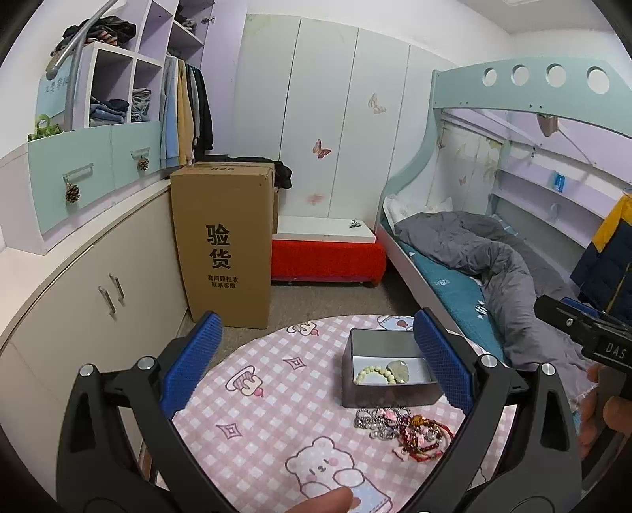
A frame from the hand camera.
[request] Distance of the round pink checked table located at (x=269, y=407) relative to the pale jade pendant located at (x=399, y=370)?
[reply] 19.7cm.
[request] In this picture, how far from the camera is the red bench located at (x=328, y=259)?
[reply] 154.4cm.
[request] Tell me if the grey duvet located at (x=494, y=257) is nearer to the camera than 140cm. Answer yes or no.
[reply] Yes.
